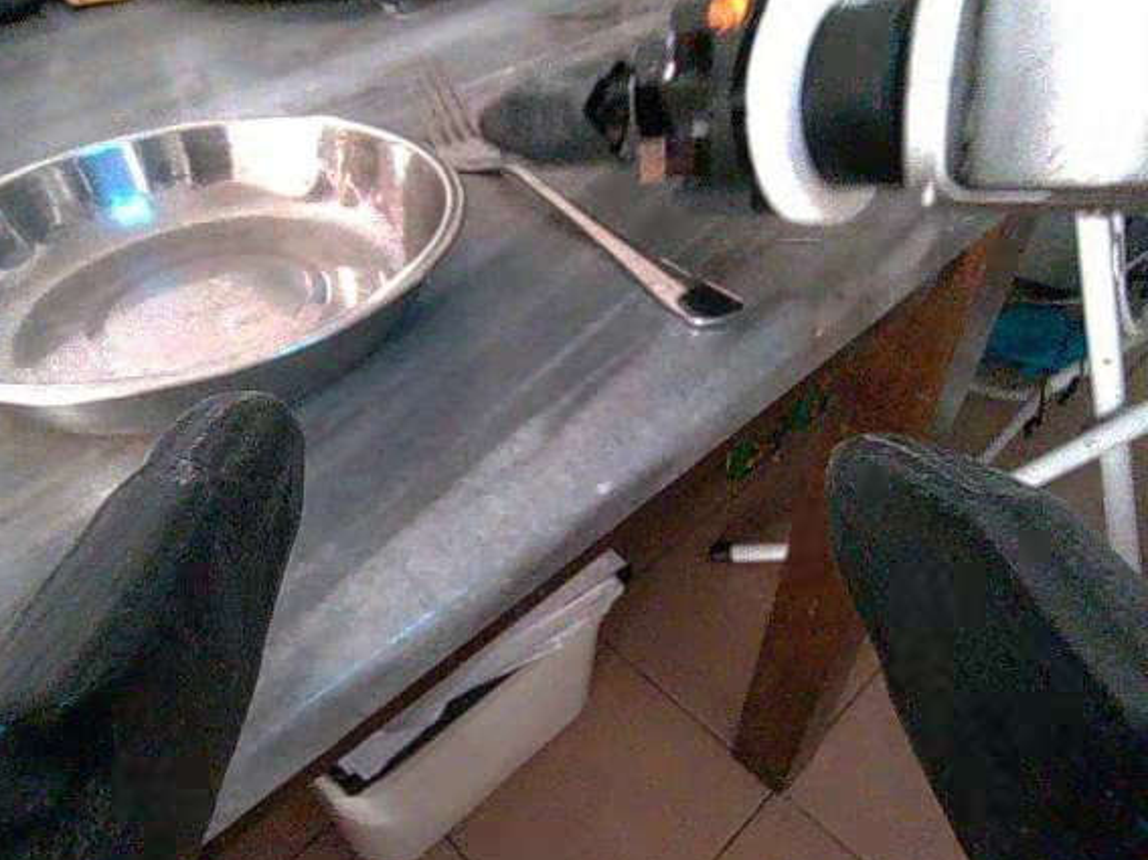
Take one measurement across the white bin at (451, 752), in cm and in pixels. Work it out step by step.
Physical span ≈ 27.5 cm
Edge pixels: (345, 836), (594, 640)
Apparent span = sqrt((594 - 345)^2 + (836 - 640)^2) = 317 px
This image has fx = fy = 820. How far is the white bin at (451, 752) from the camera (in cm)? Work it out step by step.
Depth = focal length * physical span / apparent span = 820 * 27.5 / 317 = 71.1 cm
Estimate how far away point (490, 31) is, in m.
0.45
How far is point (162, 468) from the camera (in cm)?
7.7
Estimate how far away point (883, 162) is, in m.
0.17
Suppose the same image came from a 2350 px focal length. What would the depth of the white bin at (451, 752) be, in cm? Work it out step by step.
Depth = focal length * physical span / apparent span = 2350 * 27.5 / 317 = 203.9 cm
